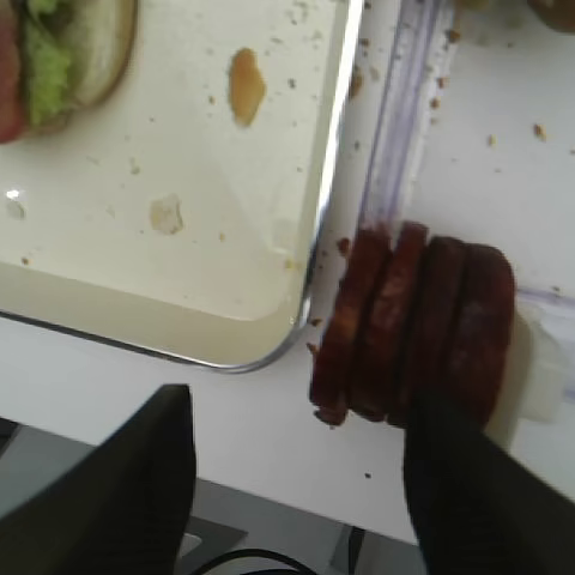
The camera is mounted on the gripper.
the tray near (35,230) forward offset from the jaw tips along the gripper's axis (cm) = 11
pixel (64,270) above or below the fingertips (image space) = above
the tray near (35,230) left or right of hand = left
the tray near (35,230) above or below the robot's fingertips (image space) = above
